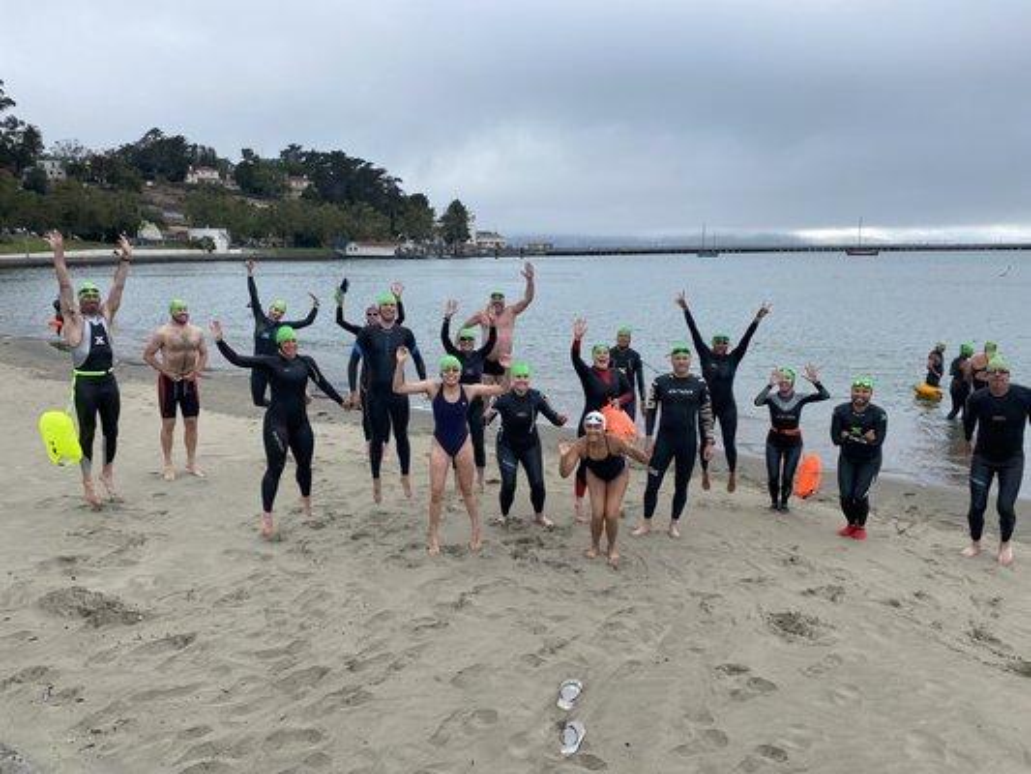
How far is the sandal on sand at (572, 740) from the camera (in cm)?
473.8
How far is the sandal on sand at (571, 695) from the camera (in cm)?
516.4
